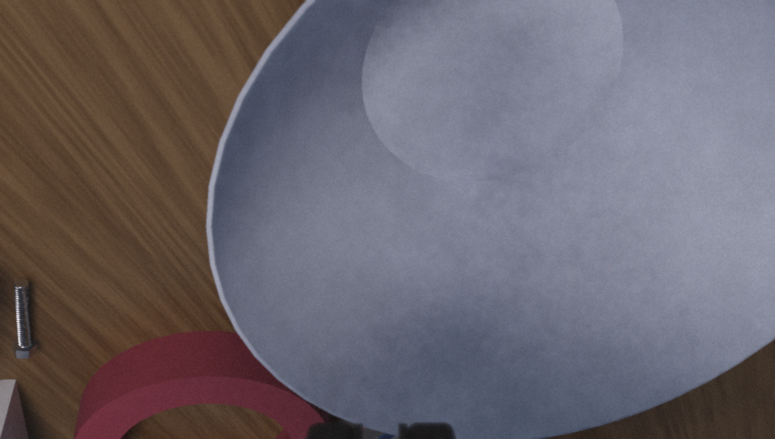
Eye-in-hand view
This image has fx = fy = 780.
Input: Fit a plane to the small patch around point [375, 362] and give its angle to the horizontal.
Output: 64°.
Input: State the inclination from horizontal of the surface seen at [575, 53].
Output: 0°.
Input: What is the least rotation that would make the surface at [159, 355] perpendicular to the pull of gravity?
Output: 90°.
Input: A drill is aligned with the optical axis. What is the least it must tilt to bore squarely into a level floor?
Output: 40°.
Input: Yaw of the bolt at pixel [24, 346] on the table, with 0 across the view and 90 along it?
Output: 76°.
